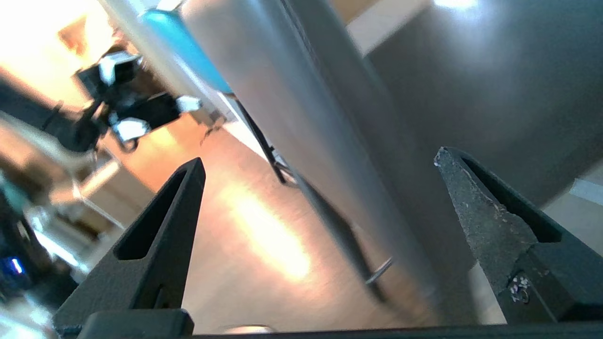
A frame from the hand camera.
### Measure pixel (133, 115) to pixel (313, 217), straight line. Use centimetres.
74.1

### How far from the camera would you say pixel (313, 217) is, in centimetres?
111.1

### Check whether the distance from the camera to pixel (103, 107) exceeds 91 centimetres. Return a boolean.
false

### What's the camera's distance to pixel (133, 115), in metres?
0.493

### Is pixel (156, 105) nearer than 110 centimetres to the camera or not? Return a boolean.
true

